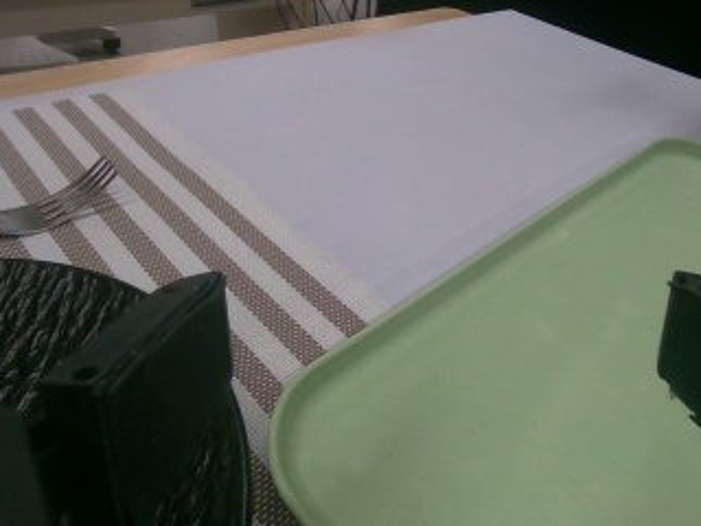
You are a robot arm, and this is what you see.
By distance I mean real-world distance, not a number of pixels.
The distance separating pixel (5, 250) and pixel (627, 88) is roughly 507 mm.
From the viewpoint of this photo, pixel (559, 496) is 153 mm away.
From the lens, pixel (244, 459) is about 138 mm away.
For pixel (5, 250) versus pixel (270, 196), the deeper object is pixel (270, 196).
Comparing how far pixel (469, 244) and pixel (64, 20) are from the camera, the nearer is pixel (469, 244).
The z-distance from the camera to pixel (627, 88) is 443 mm.
